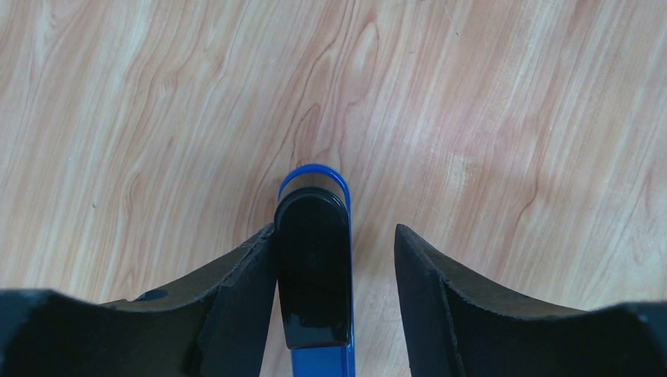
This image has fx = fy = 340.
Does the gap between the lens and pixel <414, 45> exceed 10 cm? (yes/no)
yes

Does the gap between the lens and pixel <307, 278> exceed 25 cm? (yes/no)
no

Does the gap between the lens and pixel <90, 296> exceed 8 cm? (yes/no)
yes

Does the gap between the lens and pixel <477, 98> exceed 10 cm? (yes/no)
yes

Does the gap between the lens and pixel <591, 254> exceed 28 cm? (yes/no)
no

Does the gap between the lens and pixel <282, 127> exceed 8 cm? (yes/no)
yes

